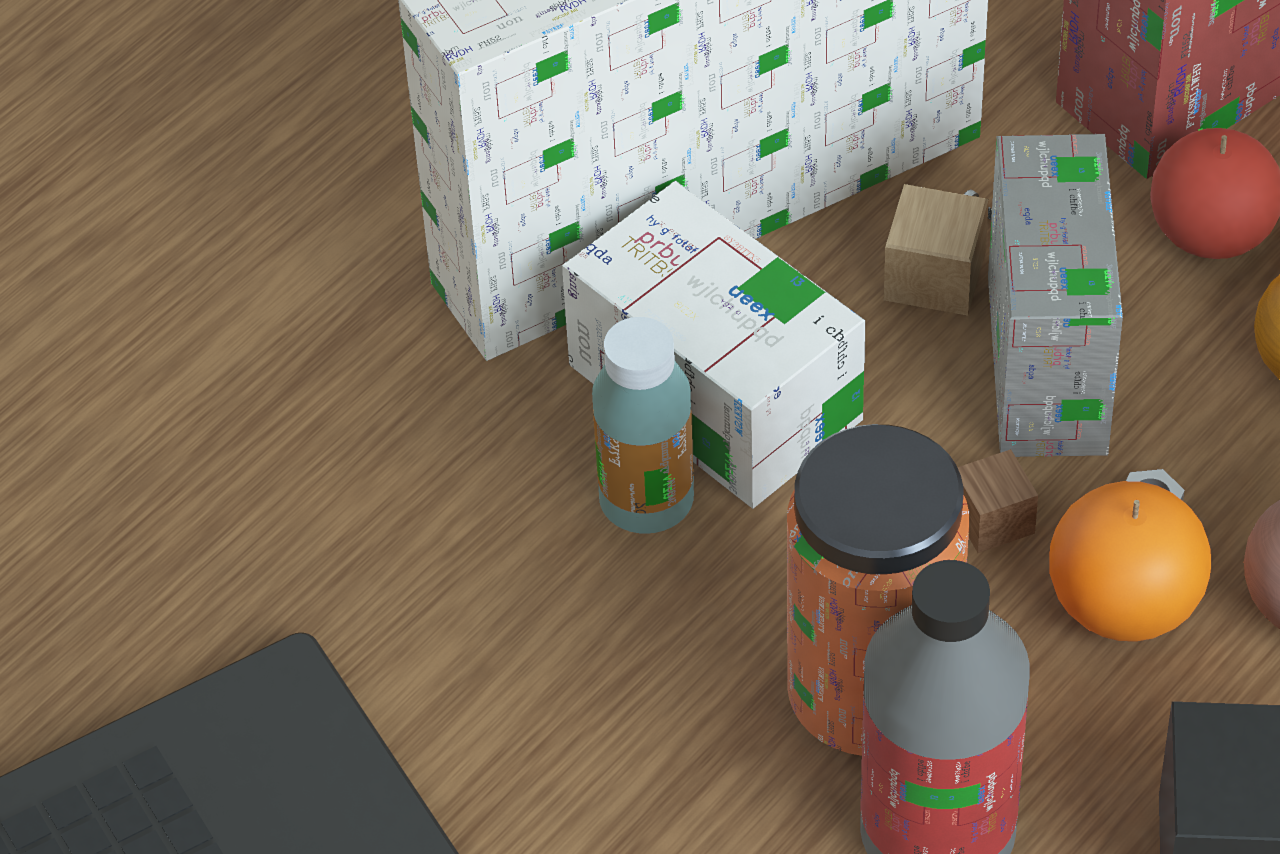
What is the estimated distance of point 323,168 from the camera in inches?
72.32

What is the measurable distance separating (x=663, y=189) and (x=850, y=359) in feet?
0.411

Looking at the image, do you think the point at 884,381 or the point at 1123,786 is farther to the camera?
the point at 884,381

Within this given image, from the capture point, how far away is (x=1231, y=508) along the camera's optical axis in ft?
5.549

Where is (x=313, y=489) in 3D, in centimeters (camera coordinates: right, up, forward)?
(-14.8, -2.8, 171.4)

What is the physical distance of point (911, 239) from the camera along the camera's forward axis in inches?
68.62

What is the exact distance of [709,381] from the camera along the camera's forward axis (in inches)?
65.24

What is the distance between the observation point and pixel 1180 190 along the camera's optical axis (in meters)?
1.748

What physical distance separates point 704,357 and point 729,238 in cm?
7.0

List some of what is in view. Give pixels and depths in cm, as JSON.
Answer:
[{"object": "bottle", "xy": [643, 429], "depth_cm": 163.4}, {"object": "jar", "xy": [860, 560], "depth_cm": 150.5}]

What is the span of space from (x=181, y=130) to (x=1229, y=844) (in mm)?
657

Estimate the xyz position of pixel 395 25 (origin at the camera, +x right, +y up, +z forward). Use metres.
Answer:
(-0.123, 0.201, 1.896)

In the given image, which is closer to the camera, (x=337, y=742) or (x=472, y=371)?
(x=337, y=742)

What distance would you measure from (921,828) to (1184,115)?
0.433m

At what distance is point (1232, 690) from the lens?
1.630 meters

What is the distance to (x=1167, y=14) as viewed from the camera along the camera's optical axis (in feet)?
5.671

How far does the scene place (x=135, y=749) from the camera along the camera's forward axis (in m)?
1.615

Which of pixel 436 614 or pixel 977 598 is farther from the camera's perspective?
pixel 436 614
